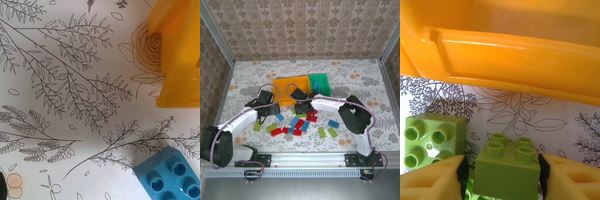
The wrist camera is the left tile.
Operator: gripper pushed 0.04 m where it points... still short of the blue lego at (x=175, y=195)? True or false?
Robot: false
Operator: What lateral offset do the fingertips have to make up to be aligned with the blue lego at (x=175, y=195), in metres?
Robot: 0.045 m right
